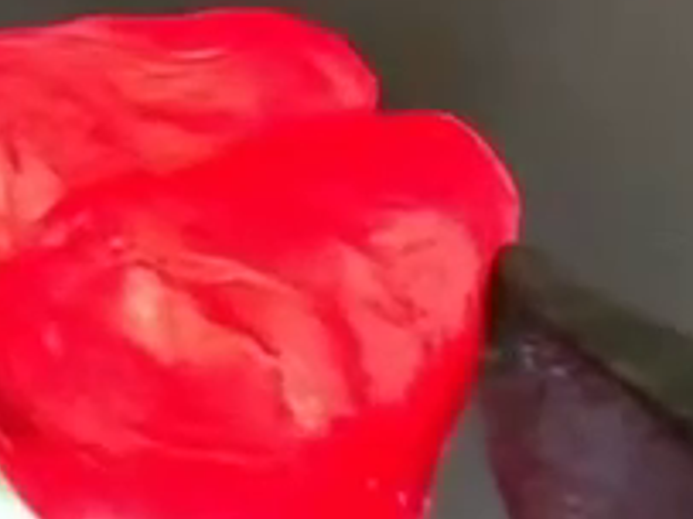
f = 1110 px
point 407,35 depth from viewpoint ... 6.2 inches
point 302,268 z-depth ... 3.8 inches
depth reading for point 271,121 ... 4.2 inches
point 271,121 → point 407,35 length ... 2.1 inches
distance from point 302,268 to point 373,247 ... 0.3 inches
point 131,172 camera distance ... 3.8 inches
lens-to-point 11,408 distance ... 3.6 inches
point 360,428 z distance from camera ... 3.8 inches
